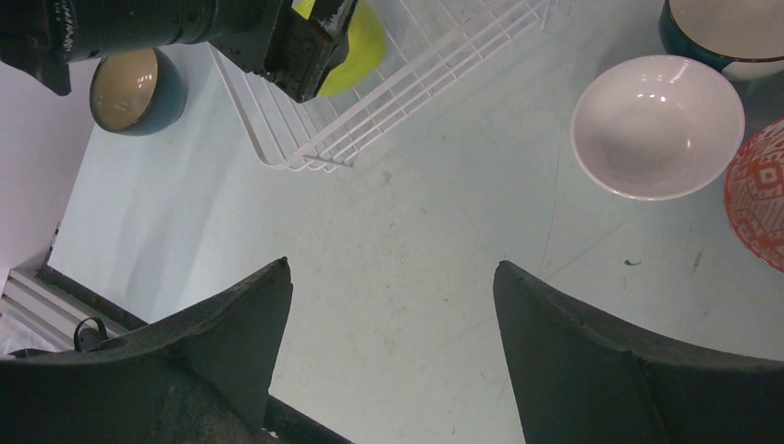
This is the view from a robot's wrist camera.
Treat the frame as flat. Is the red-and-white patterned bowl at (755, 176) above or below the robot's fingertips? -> Above.
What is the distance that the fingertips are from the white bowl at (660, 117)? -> 12.1 inches.
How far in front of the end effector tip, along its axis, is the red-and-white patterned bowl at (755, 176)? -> 4.2 inches.
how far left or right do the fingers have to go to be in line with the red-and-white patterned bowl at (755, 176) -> Right: 9.6 inches.
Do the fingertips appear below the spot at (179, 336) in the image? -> No.
